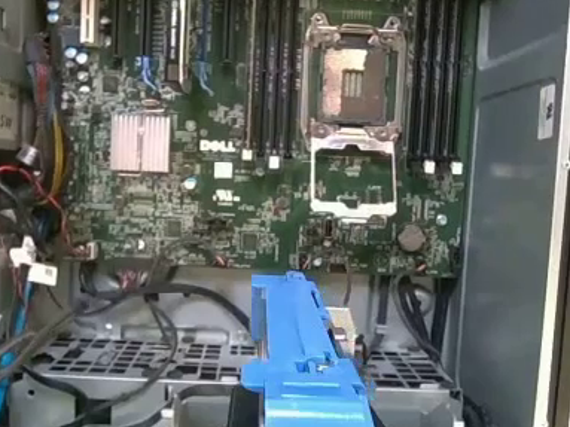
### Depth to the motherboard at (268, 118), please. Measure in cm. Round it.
44 centimetres.

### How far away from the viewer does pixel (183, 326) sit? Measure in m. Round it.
0.46 metres.

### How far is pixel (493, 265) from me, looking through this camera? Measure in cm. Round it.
40 centimetres.

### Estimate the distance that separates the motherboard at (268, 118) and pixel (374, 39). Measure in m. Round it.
0.10 metres.

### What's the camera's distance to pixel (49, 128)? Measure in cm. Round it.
37 centimetres.

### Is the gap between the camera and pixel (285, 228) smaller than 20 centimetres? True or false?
False.

